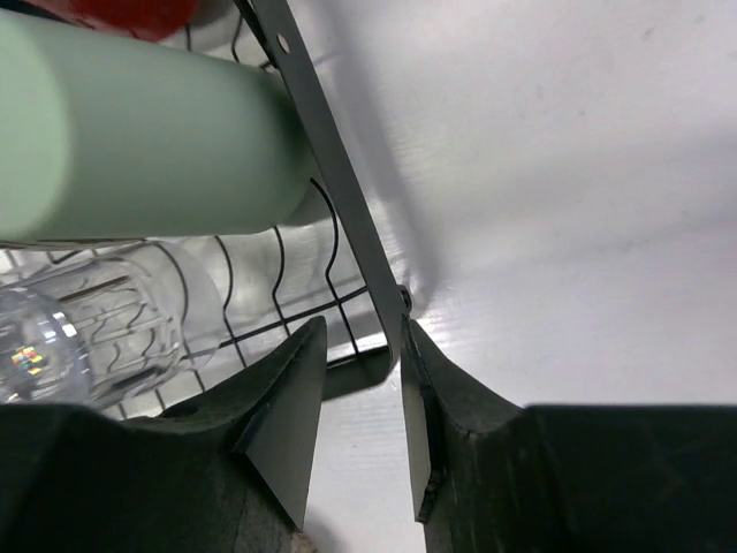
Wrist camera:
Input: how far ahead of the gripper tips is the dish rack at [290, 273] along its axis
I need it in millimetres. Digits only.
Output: 93
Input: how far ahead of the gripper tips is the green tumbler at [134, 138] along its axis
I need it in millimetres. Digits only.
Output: 32
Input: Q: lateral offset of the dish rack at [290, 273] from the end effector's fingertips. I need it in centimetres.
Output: 4.8 to the left
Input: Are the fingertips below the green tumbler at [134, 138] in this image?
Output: yes
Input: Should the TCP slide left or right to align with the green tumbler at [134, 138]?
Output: left
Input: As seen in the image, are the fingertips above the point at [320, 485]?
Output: yes
